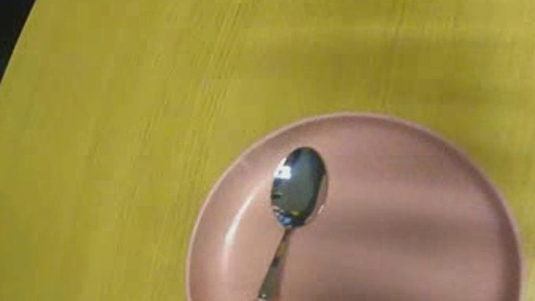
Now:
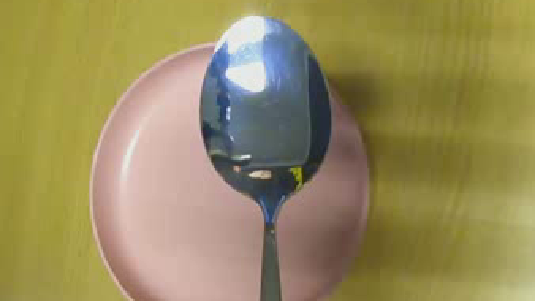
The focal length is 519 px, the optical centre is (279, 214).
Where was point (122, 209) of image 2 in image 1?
[211, 278]
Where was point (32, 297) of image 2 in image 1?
out of view
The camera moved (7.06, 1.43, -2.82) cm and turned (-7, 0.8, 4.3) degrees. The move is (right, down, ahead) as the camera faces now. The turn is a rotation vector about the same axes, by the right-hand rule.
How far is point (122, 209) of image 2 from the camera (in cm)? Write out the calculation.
Match in image 1: (211, 278)
Lens distortion: too large to triangulate
Depth by eye ≈ 38.7 cm
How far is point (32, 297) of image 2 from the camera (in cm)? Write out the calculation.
Match in image 1: out of view, so can't triangulate
Depth by eye ≈ 46.7 cm
